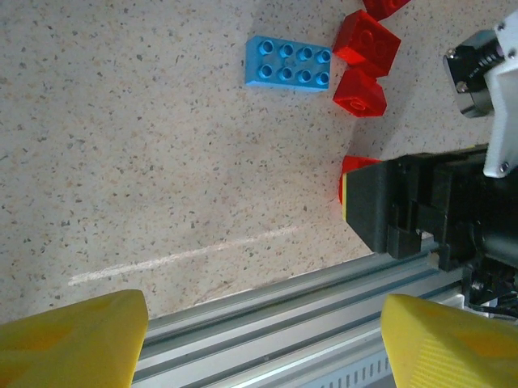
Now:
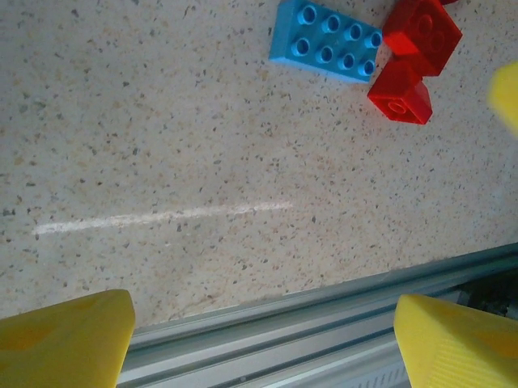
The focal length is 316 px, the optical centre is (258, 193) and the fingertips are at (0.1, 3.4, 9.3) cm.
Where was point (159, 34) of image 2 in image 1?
[159, 78]
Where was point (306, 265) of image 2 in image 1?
[305, 249]
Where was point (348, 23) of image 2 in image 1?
[300, 47]
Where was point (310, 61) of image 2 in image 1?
[275, 80]
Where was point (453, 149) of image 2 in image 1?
[423, 134]
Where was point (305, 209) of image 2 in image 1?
[296, 200]
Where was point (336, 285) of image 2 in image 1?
[337, 266]
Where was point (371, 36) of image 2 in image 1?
[322, 54]
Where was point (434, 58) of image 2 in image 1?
[380, 62]
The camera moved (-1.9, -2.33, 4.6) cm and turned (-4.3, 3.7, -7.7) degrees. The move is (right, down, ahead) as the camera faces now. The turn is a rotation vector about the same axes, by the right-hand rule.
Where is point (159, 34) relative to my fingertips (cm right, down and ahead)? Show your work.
Same point in image 1: (159, 78)
Lens distortion: small
With the camera's turn undone = (159, 78) rotated by (4.3, -3.7, 7.7) degrees = (151, 33)
Shift in x = 151 − 159 = -8 px, too small to triangulate
Depth by eye ≈ 16.0 cm
Right of the camera ≈ -5.1 cm
Down from the camera ≈ -8.2 cm
From the fingertips = (right, down, depth) − fingertips = (-5.1, -8.2, 16.0) − (0.1, 3.4, 9.3) = (-5.2, -11.6, 6.7) cm
Would the fingertips close on that exact spot? no
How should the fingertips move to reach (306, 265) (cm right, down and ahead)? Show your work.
Same point in image 1: (305, 249)
Lens distortion: small
With the camera's turn undone = (305, 249) rotated by (4.3, -3.7, 7.7) degrees = (278, 229)
Shift in y = 229 − 265 = -36 px
Pixels from centre = 229 − 193 = 36 px
Depth = (focal length × move down − pixels from centre × move ahead) ÷ shift = (316 × (-2.33) − 36 × 4.6) ÷ (-36) = (-736.28 − 165.6) ÷ (-36) = -901.88 ÷ (-36) = 25.1 cm
Right of the camera = (x − centre x) × depth ÷ focal length = (306 − 258) × 25.1 ÷ 316 = 3.8 cm
Down from the camera = (y − centre y) × depth ÷ focal length = (265 − 193) × 25.1 ÷ 316 = 5.7 cm
From the fingertips = (right, down, depth) − fingertips = (3.8, 5.7, 25.1) − (0.1, 3.4, 9.3) = (3.7, 2.3, 15.8) cm
Would the fingertips close on that exact spot? no
